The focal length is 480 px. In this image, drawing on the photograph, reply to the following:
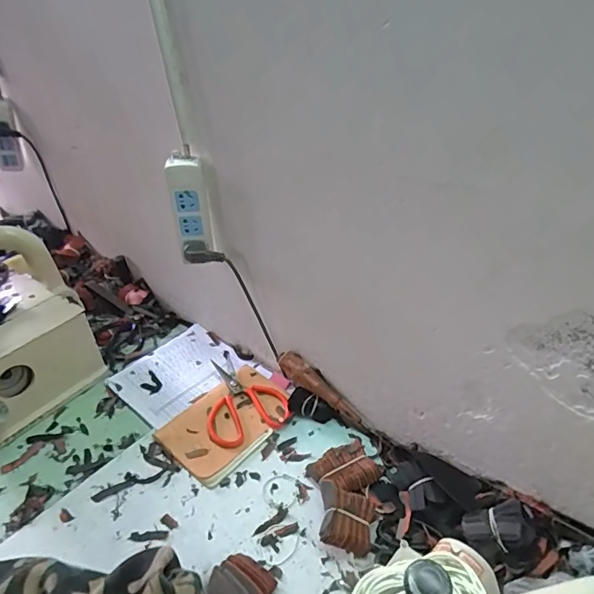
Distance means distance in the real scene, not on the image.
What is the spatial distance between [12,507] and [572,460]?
0.74 m

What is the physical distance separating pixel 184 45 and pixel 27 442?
64.5 centimetres

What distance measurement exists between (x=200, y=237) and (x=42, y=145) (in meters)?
0.53

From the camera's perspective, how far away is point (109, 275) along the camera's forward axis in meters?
1.07

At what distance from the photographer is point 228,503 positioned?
0.66m

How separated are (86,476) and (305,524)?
337 mm

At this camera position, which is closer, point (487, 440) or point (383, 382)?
point (487, 440)

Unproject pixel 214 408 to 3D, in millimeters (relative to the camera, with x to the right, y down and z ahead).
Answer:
(-135, 182, 776)

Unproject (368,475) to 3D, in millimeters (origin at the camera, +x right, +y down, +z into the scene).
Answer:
(100, 250, 665)

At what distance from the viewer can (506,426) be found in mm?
558

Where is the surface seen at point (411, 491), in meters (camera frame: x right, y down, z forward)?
(0.152, 0.260, 0.634)

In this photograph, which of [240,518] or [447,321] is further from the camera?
[240,518]

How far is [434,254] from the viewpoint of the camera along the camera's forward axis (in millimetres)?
497

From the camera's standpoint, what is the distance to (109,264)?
106.8cm

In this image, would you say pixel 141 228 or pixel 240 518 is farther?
pixel 141 228

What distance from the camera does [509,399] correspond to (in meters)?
0.54

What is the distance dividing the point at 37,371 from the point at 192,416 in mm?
268

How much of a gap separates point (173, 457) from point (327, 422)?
0.799ft

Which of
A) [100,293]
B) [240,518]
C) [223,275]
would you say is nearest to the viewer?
[240,518]

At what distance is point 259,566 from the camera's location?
590 mm

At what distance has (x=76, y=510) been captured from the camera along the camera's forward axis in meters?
0.66

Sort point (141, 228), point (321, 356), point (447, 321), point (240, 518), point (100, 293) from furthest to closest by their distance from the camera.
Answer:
point (141, 228) > point (100, 293) > point (321, 356) > point (240, 518) > point (447, 321)

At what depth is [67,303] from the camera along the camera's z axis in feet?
2.78
